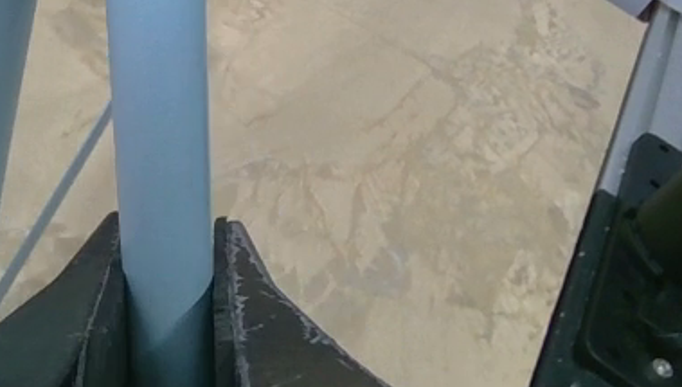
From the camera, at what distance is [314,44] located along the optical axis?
46.4 centimetres

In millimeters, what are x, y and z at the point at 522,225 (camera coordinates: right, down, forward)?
(96, 16, 443)

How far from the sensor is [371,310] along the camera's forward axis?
1.195 ft

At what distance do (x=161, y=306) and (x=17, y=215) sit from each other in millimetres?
232

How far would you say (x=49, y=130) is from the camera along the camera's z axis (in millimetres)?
343

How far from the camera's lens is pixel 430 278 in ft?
1.282

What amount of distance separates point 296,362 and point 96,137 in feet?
0.969

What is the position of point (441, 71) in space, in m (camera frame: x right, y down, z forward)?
(0.062, -0.078, 0.502)

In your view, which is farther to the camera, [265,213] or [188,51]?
[265,213]

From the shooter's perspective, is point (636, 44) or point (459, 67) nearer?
point (459, 67)

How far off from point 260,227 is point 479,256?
0.119 m

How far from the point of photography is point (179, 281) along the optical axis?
10.8 cm

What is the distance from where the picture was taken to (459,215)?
42.7 cm

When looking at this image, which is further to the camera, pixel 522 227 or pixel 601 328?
pixel 522 227

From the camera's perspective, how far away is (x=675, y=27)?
0.659m

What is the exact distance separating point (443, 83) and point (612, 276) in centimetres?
14.8

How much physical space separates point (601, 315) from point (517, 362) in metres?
0.056

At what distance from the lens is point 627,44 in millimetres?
621

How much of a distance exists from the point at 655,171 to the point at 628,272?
0.095 metres

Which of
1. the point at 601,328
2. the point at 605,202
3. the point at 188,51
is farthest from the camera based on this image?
the point at 605,202

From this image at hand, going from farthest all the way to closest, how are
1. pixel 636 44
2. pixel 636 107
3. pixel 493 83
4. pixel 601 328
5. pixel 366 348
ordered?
pixel 636 44 > pixel 636 107 > pixel 493 83 > pixel 601 328 > pixel 366 348

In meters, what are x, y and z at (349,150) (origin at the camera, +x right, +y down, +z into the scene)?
(0.003, -0.024, 0.421)

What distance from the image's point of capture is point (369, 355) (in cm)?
34.9
